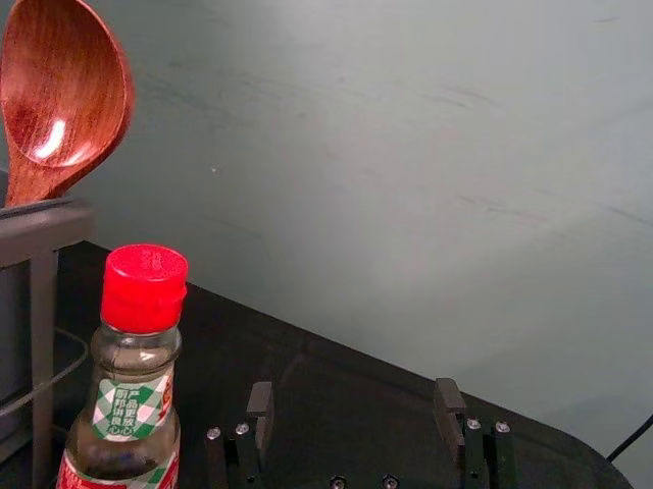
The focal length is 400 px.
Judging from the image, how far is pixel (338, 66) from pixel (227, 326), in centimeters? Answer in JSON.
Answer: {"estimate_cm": 41.7}
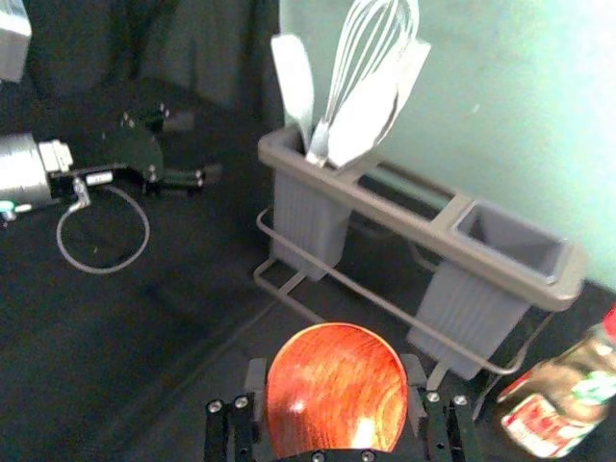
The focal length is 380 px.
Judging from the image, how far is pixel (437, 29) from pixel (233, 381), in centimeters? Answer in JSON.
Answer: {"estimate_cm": 68.6}
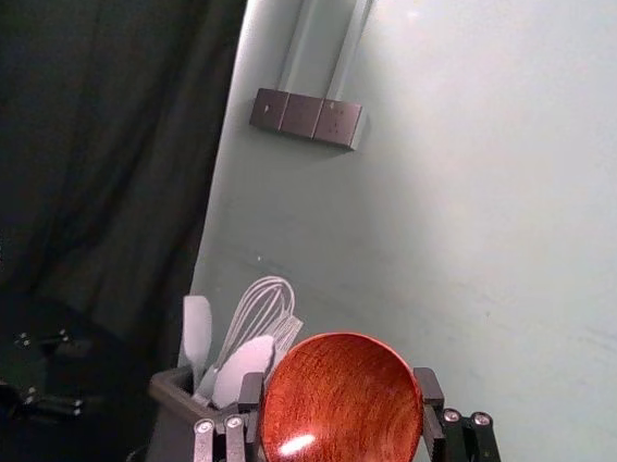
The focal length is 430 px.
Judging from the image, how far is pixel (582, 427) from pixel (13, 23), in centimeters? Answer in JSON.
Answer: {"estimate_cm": 113.2}
